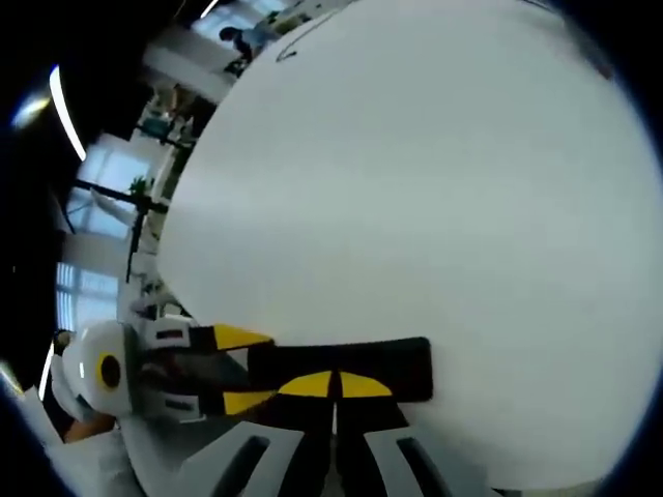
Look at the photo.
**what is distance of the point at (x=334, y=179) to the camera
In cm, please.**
17.9 centimetres, roughly.

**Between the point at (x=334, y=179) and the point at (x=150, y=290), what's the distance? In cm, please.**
About 337.6 centimetres, straight-line.

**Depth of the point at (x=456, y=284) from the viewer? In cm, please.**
Its depth is about 11.2 centimetres.

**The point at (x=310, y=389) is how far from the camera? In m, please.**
0.082 metres.

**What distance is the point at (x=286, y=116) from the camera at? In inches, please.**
Its depth is about 10.2 inches.

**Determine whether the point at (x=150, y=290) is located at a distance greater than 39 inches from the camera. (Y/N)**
Y

